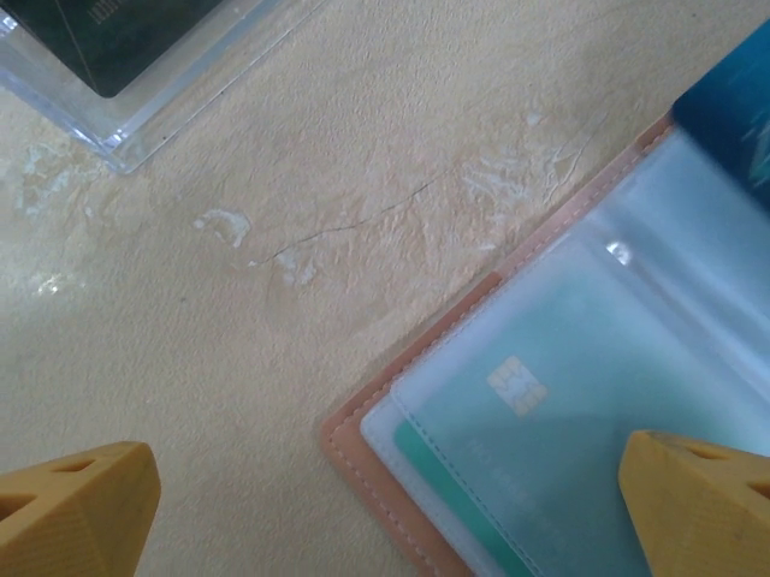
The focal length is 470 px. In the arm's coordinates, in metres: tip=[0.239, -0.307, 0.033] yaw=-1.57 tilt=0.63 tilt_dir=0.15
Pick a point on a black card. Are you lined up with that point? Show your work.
Black card: at (108, 41)
Going straight down, the gripper lands at: (388, 449)
Error right in the picture ≈ -0.068 m
Error up in the picture ≈ 0.096 m
Picture right, in the arm's axes = (cos(yaw), sin(yaw)) = (cos(-1.57), sin(-1.57)) = (0.001, -1.000)
Picture up, in the arm's axes = (-sin(yaw), cos(yaw)) = (1.000, 0.001)
Move = error right × picture right + error up × picture up = -0.068 × (0.001, -1.000) + 0.096 × (1.000, 0.001) = (0.096, 0.068) m
New position = tip + move = (0.239, -0.307) + (0.096, 0.068) = (0.335, -0.239) m
Distance to move = √(0.096² + 0.068²) = 0.118 m
Lined up (within 0.02 m)? 0.118 ≥ 0.02, so no
